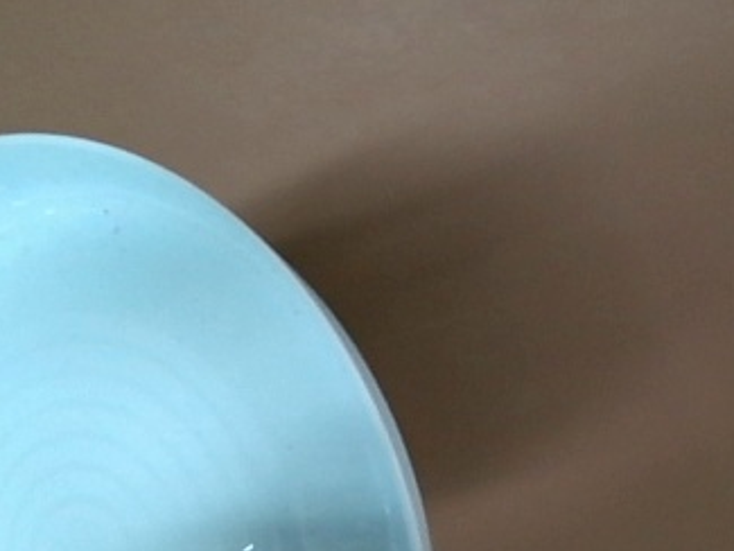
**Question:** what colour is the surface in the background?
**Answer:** Brown

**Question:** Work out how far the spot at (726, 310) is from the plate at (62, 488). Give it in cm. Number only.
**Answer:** 31.1

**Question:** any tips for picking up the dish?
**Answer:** Grip it gently by the rim and keep it level, since the glossy surface may be slippery.

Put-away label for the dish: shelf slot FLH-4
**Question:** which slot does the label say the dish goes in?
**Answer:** FLH-4

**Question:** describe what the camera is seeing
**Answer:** Part of a round, glossy light-blue dish sits at the lower left on a plain brown surface, casting a soft shadow to its right.

